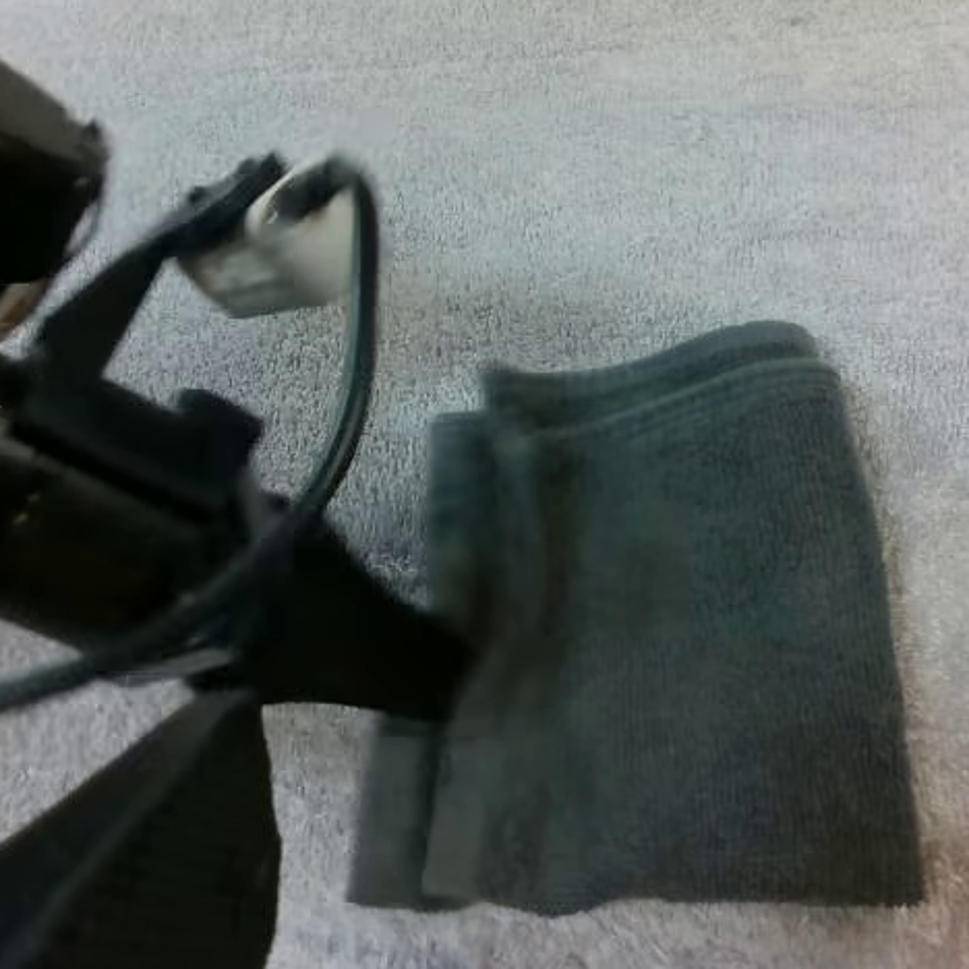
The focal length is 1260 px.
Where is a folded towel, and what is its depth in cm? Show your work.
Location: (705, 620)
Edge pixels: (623, 362), (637, 896)
Apparent size = √((637 - 623)² + (896 - 362)²) = 534 px
Actual size ≈ 16.1 cm
Distance from the camera = focal length · actual size / apparent size = 1260 · 16.1 / 534 = 38.0 cm
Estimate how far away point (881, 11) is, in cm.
42.3
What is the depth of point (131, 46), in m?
0.513
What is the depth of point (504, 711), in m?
0.363
